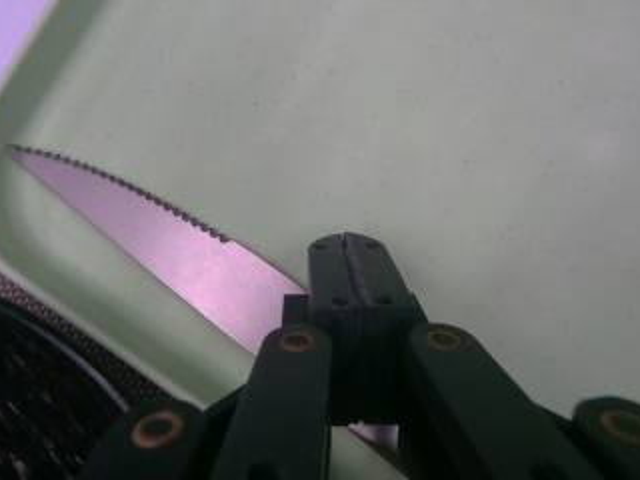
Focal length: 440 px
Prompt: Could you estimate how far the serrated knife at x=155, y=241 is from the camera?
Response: 11.9 centimetres

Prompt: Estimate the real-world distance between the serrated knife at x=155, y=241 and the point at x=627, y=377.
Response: 12.4 centimetres

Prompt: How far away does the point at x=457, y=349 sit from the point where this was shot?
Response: 6.9 centimetres

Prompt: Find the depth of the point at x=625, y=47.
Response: 11.4 centimetres

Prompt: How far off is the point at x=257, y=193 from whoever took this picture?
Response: 11.9 centimetres

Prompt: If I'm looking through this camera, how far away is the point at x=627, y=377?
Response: 10.5 centimetres

